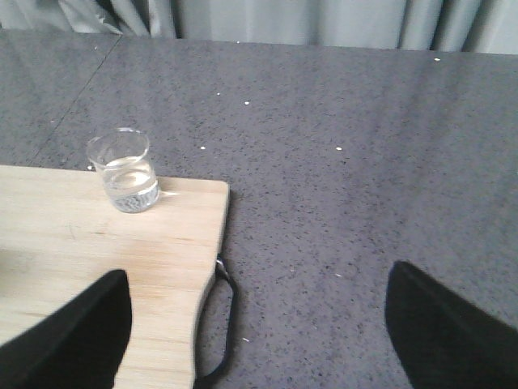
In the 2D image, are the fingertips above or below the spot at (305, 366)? above
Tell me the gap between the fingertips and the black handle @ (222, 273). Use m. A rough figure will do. about 0.21 meters
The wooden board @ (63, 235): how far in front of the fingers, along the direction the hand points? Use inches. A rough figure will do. about 8 inches
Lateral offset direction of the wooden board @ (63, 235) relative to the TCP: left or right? left
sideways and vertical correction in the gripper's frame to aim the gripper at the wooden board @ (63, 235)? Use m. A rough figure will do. left by 0.17 meters, then down by 0.09 meters
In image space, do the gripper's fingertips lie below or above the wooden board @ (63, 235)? below
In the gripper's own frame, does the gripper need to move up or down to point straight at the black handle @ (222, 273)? down
